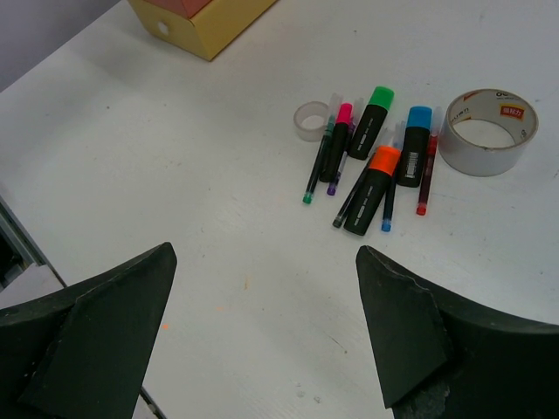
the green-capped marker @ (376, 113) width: 1.1 inches
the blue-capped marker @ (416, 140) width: 1.0 inches
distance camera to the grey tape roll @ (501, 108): 14.6 inches
